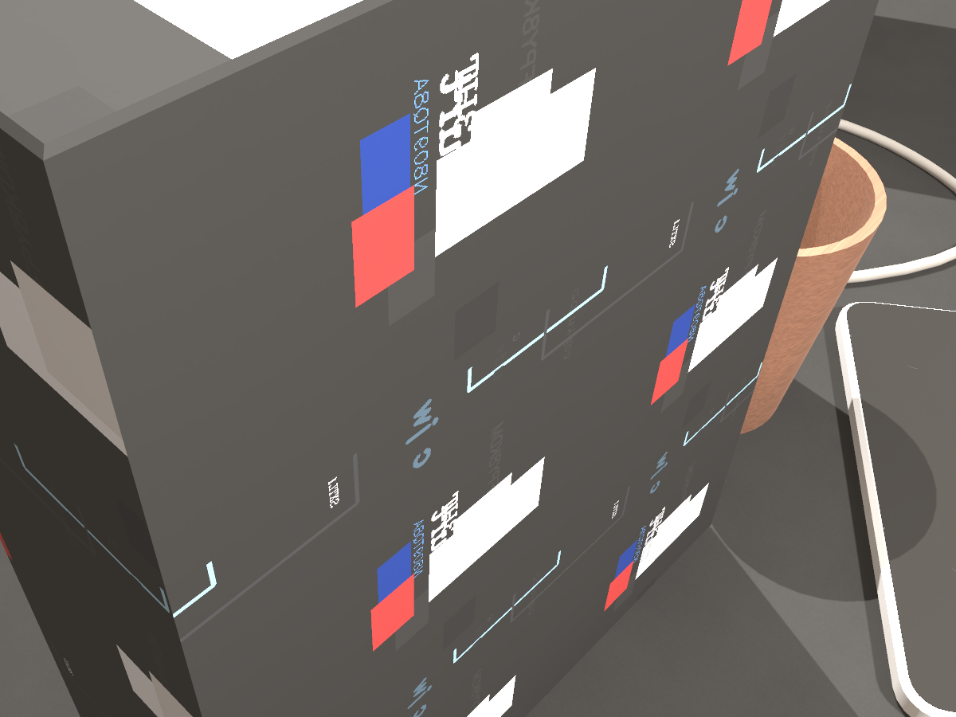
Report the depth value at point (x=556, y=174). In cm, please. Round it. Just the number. 15
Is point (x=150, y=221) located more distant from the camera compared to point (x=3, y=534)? No
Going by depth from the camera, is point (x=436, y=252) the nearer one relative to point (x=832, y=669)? Yes
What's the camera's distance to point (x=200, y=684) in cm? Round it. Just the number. 15
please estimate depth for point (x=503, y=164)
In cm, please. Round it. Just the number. 14
